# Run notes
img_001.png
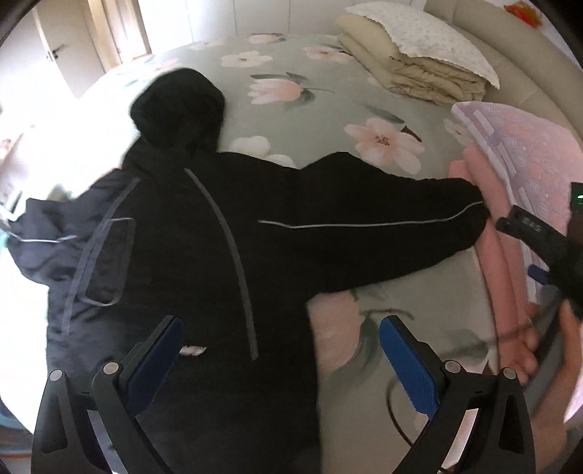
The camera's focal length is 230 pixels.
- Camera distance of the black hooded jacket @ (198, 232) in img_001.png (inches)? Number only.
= 14.0
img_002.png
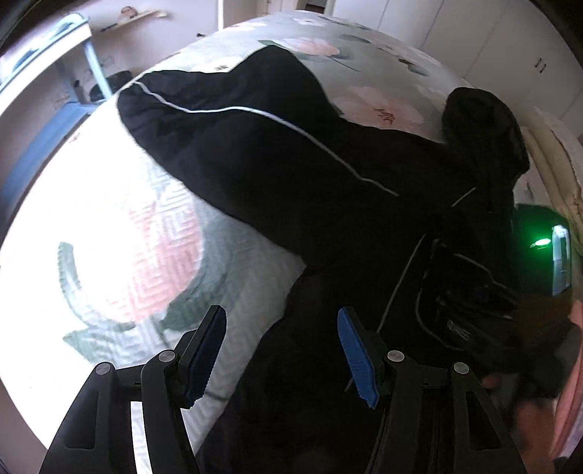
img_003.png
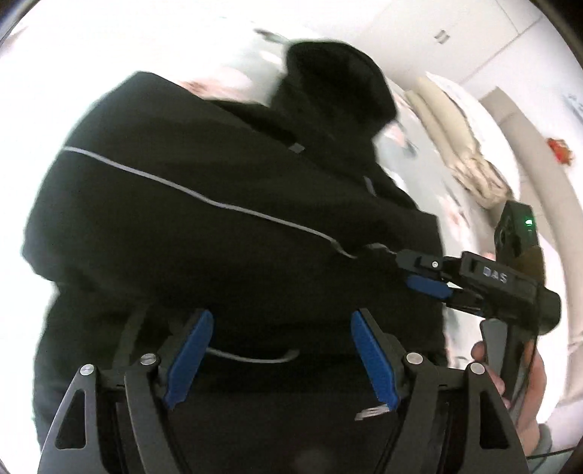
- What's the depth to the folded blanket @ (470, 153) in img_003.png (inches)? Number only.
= 26.0
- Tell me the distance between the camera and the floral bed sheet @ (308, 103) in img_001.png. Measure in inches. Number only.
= 22.5
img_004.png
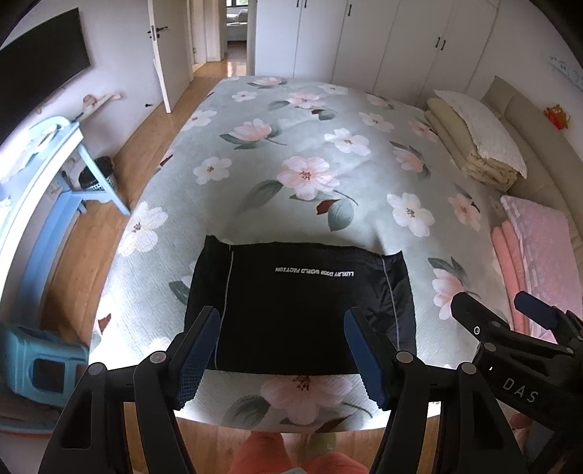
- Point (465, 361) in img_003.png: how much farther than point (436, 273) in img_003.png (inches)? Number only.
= 5.9
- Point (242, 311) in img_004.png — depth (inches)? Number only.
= 18.1
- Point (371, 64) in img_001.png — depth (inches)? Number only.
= 27.5
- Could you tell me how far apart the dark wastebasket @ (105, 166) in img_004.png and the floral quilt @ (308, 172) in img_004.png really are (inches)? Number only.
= 56.1
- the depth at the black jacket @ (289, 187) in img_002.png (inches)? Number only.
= 9.0
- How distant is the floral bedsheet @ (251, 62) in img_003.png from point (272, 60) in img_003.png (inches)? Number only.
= 3.2
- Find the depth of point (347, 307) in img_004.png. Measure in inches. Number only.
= 19.0
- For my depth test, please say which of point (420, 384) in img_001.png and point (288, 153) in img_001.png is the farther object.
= point (288, 153) in img_001.png
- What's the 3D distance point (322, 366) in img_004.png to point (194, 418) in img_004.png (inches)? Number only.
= 12.9
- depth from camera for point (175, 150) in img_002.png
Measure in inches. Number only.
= 10.0
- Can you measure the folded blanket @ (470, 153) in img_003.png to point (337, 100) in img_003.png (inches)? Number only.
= 26.4
